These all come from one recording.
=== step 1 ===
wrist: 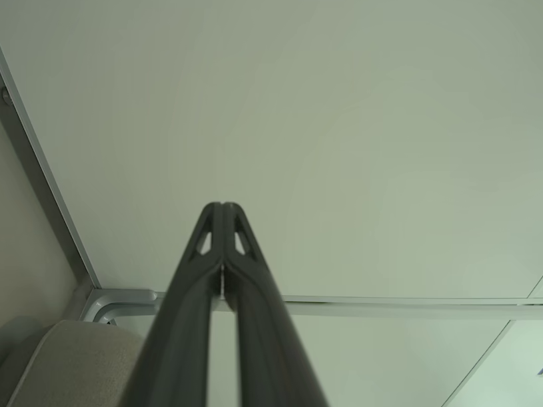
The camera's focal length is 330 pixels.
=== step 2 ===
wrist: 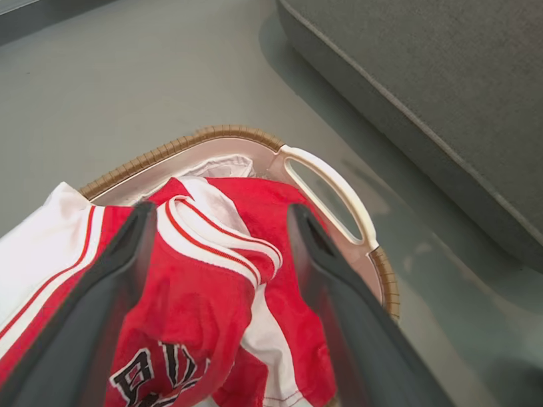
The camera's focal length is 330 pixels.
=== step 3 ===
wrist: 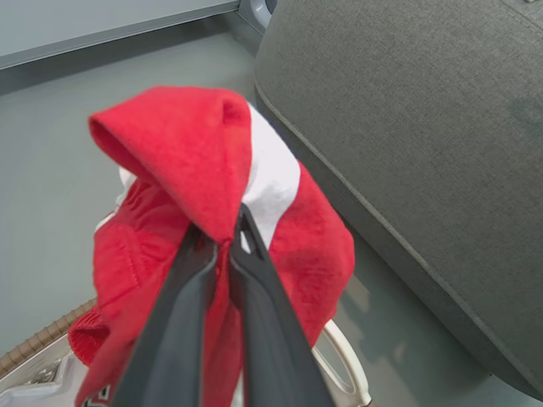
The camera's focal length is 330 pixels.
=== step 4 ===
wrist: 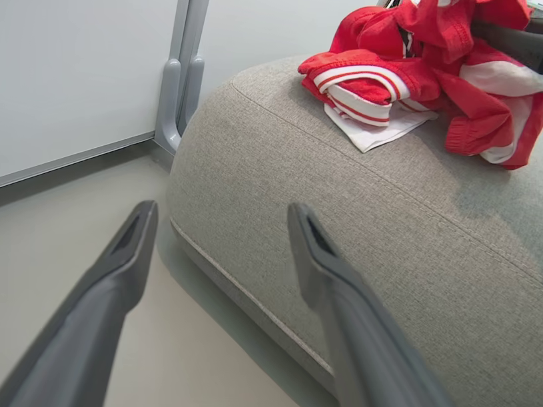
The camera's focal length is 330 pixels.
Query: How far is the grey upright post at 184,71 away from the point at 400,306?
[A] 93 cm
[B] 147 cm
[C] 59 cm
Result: [C]
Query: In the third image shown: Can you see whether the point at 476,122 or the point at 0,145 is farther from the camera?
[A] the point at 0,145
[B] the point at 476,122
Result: [A]
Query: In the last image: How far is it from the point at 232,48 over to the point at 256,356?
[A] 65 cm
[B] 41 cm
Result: [A]
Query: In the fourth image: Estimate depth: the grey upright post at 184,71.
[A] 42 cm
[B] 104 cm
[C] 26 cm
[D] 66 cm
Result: [D]
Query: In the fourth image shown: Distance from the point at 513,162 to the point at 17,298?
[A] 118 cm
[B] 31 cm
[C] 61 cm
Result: [C]
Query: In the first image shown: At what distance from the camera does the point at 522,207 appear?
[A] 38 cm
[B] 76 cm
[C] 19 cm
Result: [B]
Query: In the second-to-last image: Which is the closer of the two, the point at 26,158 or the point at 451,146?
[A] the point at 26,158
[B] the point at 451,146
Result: [B]
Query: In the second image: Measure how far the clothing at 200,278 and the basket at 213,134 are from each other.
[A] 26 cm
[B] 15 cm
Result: [B]
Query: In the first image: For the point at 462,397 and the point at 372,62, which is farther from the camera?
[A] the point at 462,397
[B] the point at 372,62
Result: [A]
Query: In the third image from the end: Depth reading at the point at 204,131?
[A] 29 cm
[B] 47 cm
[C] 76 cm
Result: [A]
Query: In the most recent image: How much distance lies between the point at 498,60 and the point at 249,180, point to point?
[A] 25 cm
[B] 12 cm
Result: [A]
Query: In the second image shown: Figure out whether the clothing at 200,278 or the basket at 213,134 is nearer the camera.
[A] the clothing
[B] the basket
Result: [A]
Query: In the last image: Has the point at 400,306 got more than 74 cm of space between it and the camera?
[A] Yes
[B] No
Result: [B]
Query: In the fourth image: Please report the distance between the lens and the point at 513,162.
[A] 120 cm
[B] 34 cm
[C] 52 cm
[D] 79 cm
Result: [B]
